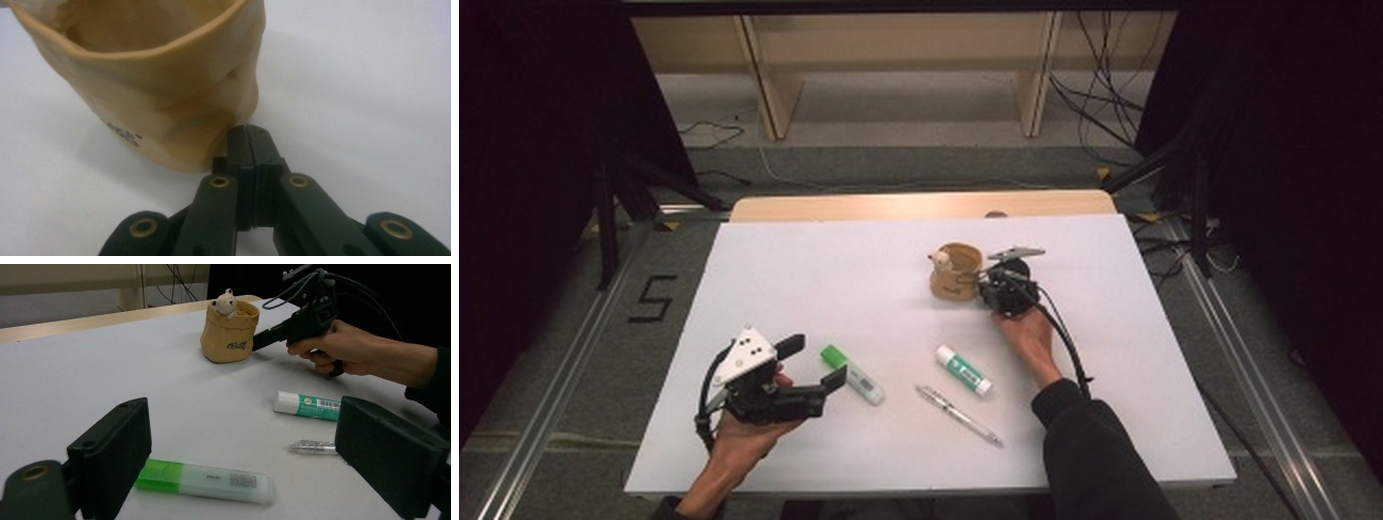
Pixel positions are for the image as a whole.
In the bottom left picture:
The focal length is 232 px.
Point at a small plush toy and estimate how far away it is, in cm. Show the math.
Pixel: (226, 301)
Opposite edges: (220, 296), (233, 313)
Apparent size = sqrt((233 - 220)^2 + (313 - 296)^2) = 21 px
Real size ≈ 2.8 cm
Distance from the camera = focal length * real size / apparent size = 232 * 2.8 / 21 = 30.9 cm
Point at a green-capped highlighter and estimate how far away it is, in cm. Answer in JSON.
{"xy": [207, 482], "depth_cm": 19.3}
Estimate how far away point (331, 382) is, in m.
0.365
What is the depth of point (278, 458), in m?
0.240
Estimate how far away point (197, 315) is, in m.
0.496
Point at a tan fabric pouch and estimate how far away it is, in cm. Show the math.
Pixel: (229, 332)
Opposite edges: (222, 362), (236, 298)
Apparent size = sqrt((236 - 222)^2 + (362 - 298)^2) = 66 px
Real size ≈ 9.3 cm
Distance from the camera = focal length * real size / apparent size = 232 * 9.3 / 66 = 32.7 cm
